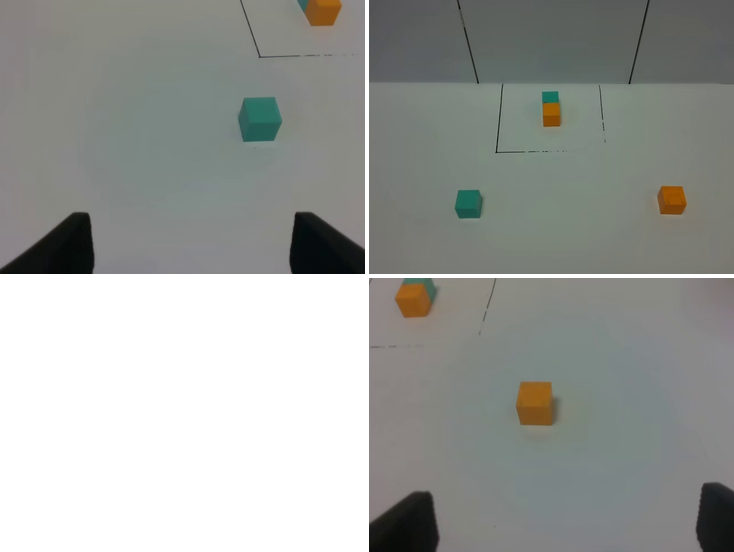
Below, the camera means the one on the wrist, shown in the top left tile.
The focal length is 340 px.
> The teal block @ [261, 119]: how far in front of the fingers, along the direction the hand points? In centimeters, please. Digits only.
28.2
> sideways offset the teal block @ [261, 119] vs gripper
In centimeters, please.
right: 8.7
